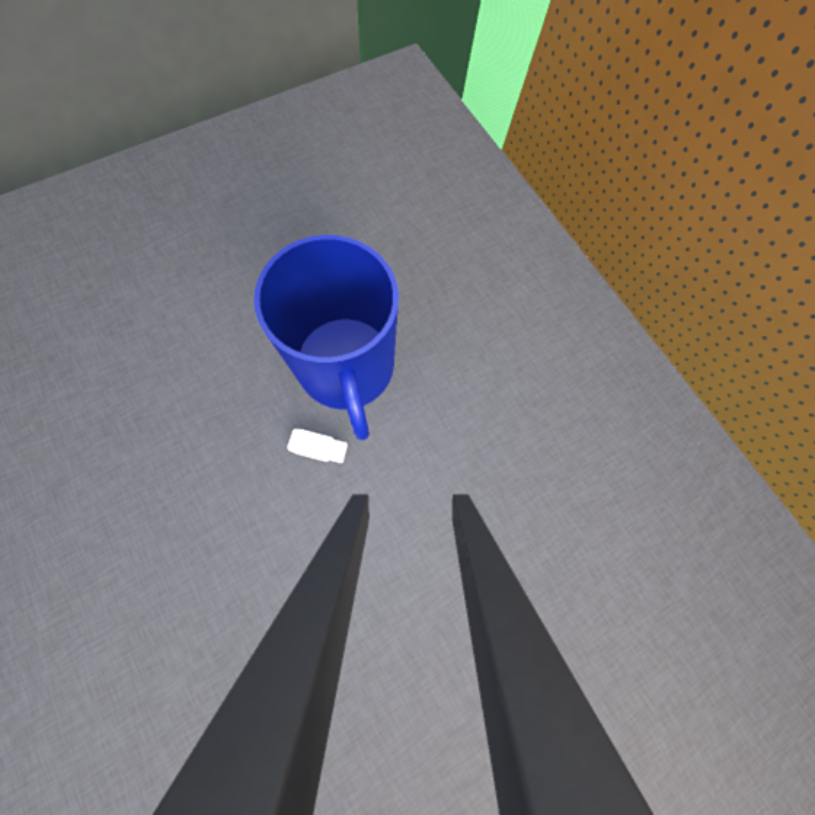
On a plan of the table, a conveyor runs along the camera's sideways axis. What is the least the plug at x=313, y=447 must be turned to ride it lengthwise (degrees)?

14

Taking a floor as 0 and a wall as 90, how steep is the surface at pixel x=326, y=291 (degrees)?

90

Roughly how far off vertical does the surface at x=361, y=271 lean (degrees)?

0

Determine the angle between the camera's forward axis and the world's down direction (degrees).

15

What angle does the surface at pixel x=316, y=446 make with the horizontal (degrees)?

0

